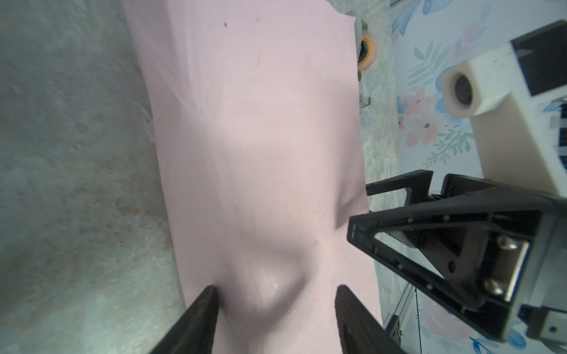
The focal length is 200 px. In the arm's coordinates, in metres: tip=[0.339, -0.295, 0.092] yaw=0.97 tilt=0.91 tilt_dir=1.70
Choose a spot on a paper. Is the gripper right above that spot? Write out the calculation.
Paper: pixel (260, 153)
Spot straight below the gripper: (274, 294)
Gap right in the image ≈ -0.017 m
Gap up in the image ≈ 0.060 m
Image right, in the arm's axes = (cos(yaw), sin(yaw)) = (cos(0.97), sin(0.97)) = (0.565, 0.825)
Image up, in the arm's axes = (-sin(yaw), cos(yaw)) = (-0.825, 0.565)
Move = gap right × image right + gap up × image up = -0.017 × (0.565, 0.825) + 0.060 × (-0.825, 0.565) = (-0.059, 0.020) m
New position = tip + move = (0.339, -0.295) + (-0.059, 0.020) = (0.280, -0.275) m
Length of the move = √((-0.059)² + 0.020²) = 0.062 m
Lined up (within 0.02 m)? 0.062 ≥ 0.02, so no
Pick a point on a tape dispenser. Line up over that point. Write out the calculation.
Tape dispenser: pixel (366, 50)
Spot straight below the gripper: (274, 294)
Gap right in the image ≈ 0.188 m
Gap up in the image ≈ 0.227 m
Image right, in the arm's axes = (cos(yaw), sin(yaw)) = (cos(0.97), sin(0.97)) = (0.565, 0.825)
Image up, in the arm's axes = (-sin(yaw), cos(yaw)) = (-0.825, 0.565)
Move = gap right × image right + gap up × image up = 0.188 × (0.565, 0.825) + 0.227 × (-0.825, 0.565) = (-0.081, 0.283) m
New position = tip + move = (0.339, -0.295) + (-0.081, 0.283) = (0.258, -0.012) m
Length of the move = √((-0.081)² + 0.283²) = 0.294 m
Already lined up (within 0.02 m)? 0.294 ≥ 0.02, so no
